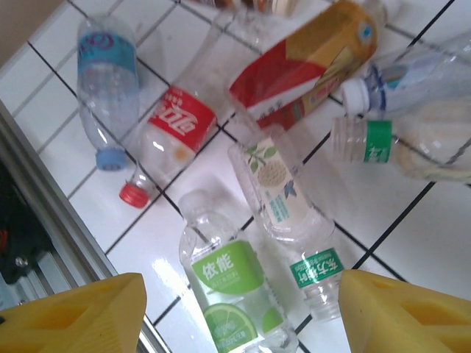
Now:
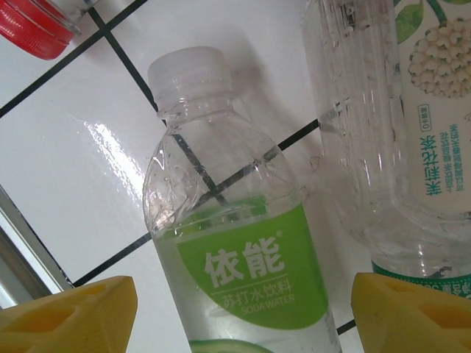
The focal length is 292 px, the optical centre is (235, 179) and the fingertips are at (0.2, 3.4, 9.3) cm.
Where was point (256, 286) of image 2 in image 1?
[223, 275]
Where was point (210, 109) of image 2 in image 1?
[202, 212]
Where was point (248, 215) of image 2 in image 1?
[217, 246]
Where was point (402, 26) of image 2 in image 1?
[253, 168]
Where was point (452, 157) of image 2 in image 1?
[281, 206]
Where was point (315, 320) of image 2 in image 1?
[252, 288]
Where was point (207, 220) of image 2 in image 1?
[202, 253]
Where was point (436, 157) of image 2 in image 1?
[276, 207]
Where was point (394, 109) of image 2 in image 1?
[258, 194]
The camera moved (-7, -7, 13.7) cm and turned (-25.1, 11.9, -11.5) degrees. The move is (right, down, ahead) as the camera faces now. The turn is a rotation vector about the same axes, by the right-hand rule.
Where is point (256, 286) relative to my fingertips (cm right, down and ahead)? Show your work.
Match in image 1: (223, 275)
Lens distortion: small
Without the rotation = (223, 275) rotated by (25.1, -11.9, 11.5) degrees = (156, 135)
Parallax in y = 135 - 286 = -151 px
Pixels from centre = 135 - 179 = -44 px
Depth = (focal length * move down - pixels from centre * move ahead) / parallax = (292 * (-7) - (-44) * 13.7) / (-151) = (-2044 - (-602.8)) / (-151) = -1441.2 / (-151) = 9.5 cm
Right of the camera = (x - centre x) * depth / focal length = (256 - 235) * 9.5 / 292 = 0.7 cm
Down from the camera = (y - centre y) * depth / focal length = (286 - 179) * 9.5 / 292 = 3.5 cm
From the fingertips = (right, down, depth) - fingertips = (0.7, 3.5, 9.5) - (0.2, 3.4, 9.3) = (0.5, 0.1, 0.2) cm
Would closing now pinch that exact spot? yes
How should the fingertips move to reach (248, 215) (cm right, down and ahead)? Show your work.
Match in image 1: (217, 246)
Lens distortion: small
Without the rotation = (217, 246) rotated by (25.1, -11.9, 11.5) degrees = (153, 105)
Parallax in y = 105 - 215 = -110 px
Pixels from centre = 105 - 179 = -74 px
Depth = (focal length * move down - pixels from centre * move ahead) / parallax = (292 * (-7) - (-74) * 13.7) / (-110) = (-2044 - (-1013.8)) / (-110) = -1030.2 / (-110) = 9.4 cm
Right of the camera = (x - centre x) * depth / focal length = (248 - 235) * 9.4 / 292 = 0.4 cm
Down from the camera = (y - centre y) * depth / focal length = (215 - 179) * 9.4 / 292 = 1.2 cm
From the fingertips = (right, down, depth) - fingertips = (0.4, 1.2, 9.4) - (0.2, 3.4, 9.3) = (0.2, -2.2, 0.1) cm
Would closing now pinch that exact spot? no
